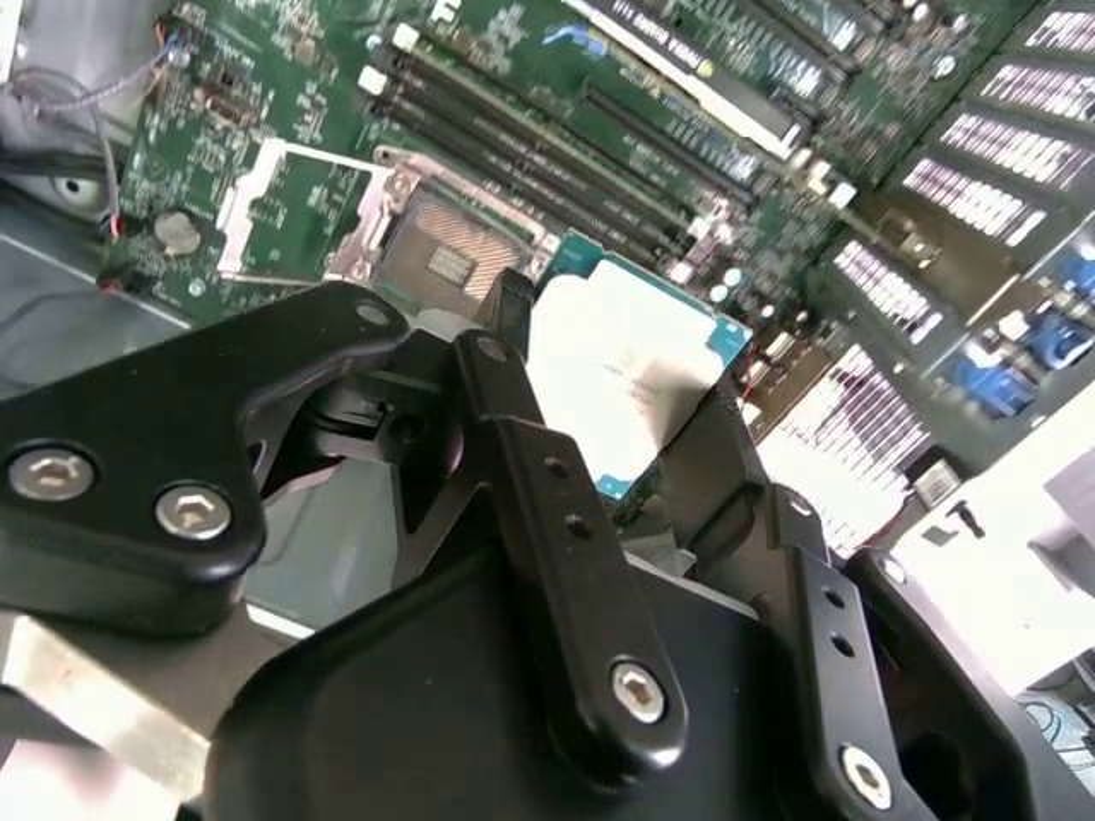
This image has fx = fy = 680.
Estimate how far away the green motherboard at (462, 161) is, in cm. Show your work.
Physical span ≈ 33.5 cm
Edges: (129, 161), (897, 161)
Span in pixels = 897 - 129 = 768 px
Distance = focal length * physical span / span in pixels = 680 * 33.5 / 768 = 29.7 cm
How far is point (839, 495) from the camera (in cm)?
40.7
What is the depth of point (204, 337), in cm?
8.6
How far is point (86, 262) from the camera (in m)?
0.320
